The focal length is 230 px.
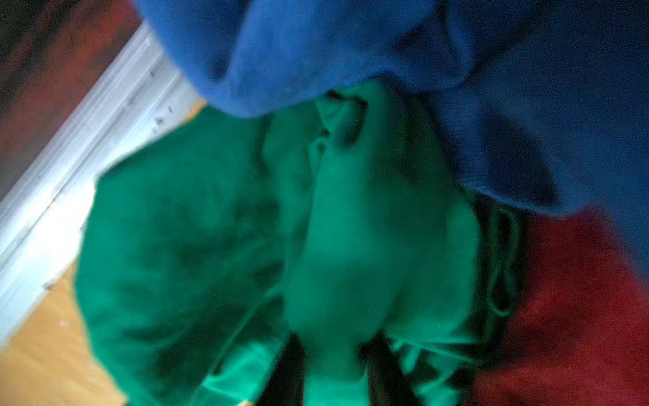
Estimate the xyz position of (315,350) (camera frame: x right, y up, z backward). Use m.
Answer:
(-0.004, -0.052, -0.087)

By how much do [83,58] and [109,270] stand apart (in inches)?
4.35

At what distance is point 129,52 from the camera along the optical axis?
11.9 cm

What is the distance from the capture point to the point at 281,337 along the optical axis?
100mm

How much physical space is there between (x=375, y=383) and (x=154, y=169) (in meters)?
0.097

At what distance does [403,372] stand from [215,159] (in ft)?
0.293

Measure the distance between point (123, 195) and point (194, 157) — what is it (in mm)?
26

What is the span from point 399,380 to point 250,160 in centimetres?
8.2

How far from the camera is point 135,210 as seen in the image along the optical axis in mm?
78

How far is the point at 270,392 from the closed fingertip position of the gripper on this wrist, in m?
0.033

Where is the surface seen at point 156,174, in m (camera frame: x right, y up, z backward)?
(-0.060, 0.009, -0.079)

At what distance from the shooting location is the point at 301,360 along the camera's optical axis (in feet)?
0.260

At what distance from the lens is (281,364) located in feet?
0.241

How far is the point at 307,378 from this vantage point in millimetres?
88

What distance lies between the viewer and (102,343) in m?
0.080

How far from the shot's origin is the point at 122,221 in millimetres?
78

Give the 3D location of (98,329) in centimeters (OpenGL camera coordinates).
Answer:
(-8.0, -4.1, -7.9)

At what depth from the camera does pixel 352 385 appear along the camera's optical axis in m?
0.083

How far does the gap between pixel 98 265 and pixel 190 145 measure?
0.050m
